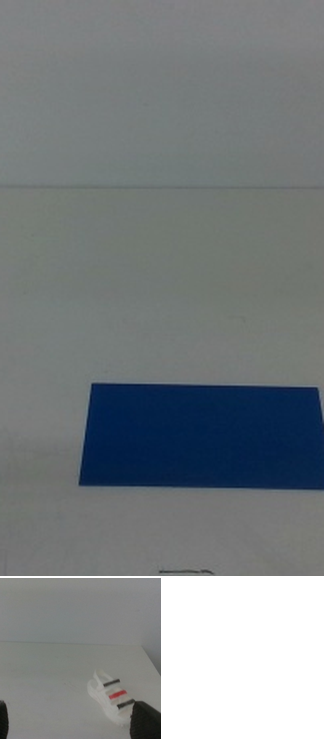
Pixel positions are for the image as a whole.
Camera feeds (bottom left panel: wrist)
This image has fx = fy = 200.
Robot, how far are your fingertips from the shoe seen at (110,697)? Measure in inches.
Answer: 10.6 in
